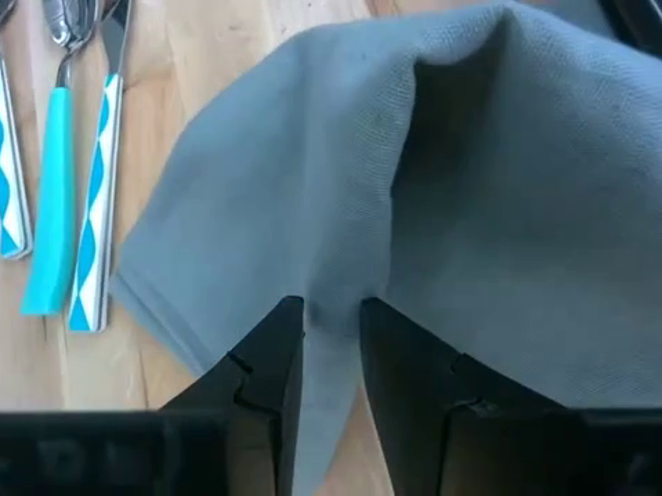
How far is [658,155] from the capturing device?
10.4 cm

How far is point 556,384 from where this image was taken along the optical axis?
0.127m

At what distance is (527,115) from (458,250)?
0.141 ft

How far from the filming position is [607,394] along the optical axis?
123mm

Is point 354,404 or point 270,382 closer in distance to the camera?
point 270,382

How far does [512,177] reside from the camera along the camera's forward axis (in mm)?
124

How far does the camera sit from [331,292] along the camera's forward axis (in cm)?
11.6

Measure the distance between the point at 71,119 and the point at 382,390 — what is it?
20.6 cm

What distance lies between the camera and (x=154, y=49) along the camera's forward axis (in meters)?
0.206

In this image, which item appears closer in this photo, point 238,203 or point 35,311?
point 238,203

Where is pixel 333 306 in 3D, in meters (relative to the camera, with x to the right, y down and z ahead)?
(0.000, 0.015, 0.116)

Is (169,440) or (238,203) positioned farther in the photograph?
(238,203)

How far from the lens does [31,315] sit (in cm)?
20.7

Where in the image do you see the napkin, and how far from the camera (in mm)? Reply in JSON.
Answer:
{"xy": [332, 281], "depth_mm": 115}

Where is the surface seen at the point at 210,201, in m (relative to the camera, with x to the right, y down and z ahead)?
(-0.045, -0.018, 0.165)

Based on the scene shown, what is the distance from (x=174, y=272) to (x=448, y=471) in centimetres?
13.7

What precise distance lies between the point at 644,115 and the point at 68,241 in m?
0.211

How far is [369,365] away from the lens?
0.323ft
